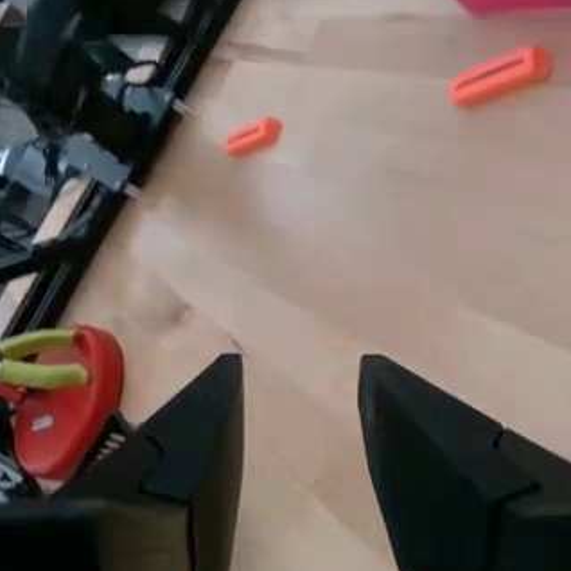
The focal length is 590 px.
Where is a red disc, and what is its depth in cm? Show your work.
Position in the image: (63, 413)
Endpoints: (38, 477), (101, 330)
Size in pixels = √((101 - 38)² + (477 - 330)²) = 160 px
Actual size ≈ 14.3 cm
Distance = focal length · actual size / size in pixels = 590 · 14.3 / 160 = 52.7 cm
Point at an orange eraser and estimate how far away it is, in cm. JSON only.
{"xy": [521, 69], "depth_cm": 35.0}
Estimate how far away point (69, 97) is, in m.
0.592
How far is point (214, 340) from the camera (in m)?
0.466
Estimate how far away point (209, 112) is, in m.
0.611
